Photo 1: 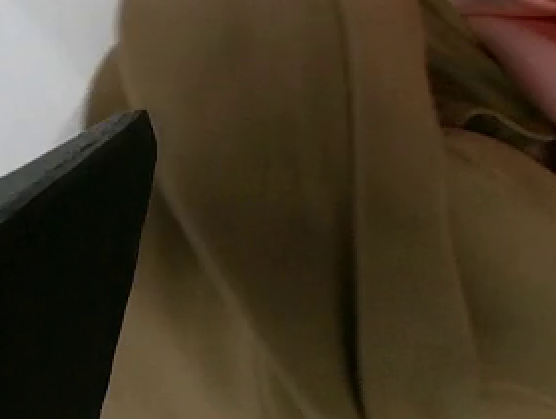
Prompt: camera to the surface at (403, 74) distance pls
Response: 22.4 centimetres.

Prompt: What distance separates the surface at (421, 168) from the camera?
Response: Approximately 21.7 centimetres.

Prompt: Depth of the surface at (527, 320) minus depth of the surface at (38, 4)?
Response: That's about -27.7 centimetres.

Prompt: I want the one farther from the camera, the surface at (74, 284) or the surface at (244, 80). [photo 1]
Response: The surface at (244, 80) is the farther one.

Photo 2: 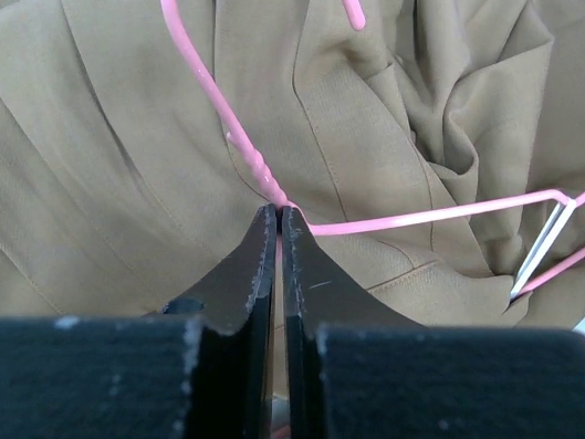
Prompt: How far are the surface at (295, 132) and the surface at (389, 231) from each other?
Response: roughly 7.5 centimetres

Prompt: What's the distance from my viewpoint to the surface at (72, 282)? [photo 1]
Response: Looks like 11.4 centimetres.

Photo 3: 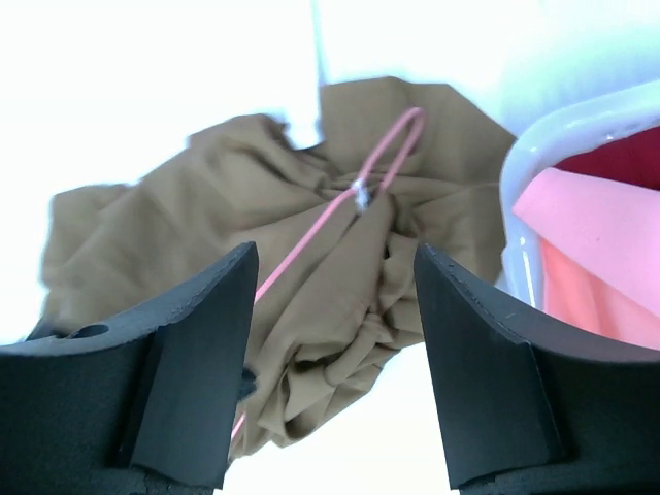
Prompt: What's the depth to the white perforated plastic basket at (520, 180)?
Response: I'd estimate 21.0 centimetres.

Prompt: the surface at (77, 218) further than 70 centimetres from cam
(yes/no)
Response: no

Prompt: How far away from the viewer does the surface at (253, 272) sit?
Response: 13.0 centimetres from the camera.

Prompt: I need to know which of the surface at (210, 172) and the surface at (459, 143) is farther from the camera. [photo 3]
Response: The surface at (210, 172) is further away.

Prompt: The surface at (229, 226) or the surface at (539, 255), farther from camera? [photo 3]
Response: The surface at (229, 226) is the farther one.

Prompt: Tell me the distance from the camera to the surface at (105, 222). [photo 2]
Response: Close to 21.7 centimetres.

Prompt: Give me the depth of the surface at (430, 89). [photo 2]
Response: Maybe 24.2 centimetres.

